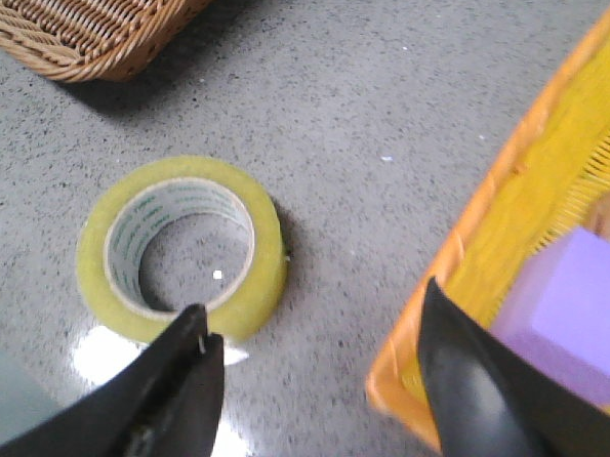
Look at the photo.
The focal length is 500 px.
Operator: Tracing a straight line with your finger from the purple block at pixel (569, 314) toward the yellow tape roll at pixel (168, 190), do you move left or right?
Options: right | left
Robot: left
Operator: To start with the leftmost of the two items in the image, which should the arm pick up, the yellow tape roll at pixel (168, 190) or the purple block at pixel (569, 314)?
Options: the yellow tape roll | the purple block
Robot: the yellow tape roll
Operator: If the picture were flipped upside down, would the yellow tape roll at pixel (168, 190) be above the purple block at pixel (569, 314)?
Options: no | yes
Robot: no
Operator: If the image were rotated by four quarter turns, would the yellow basket at pixel (571, 150) sit on the right or left?
Options: right | left
Robot: right
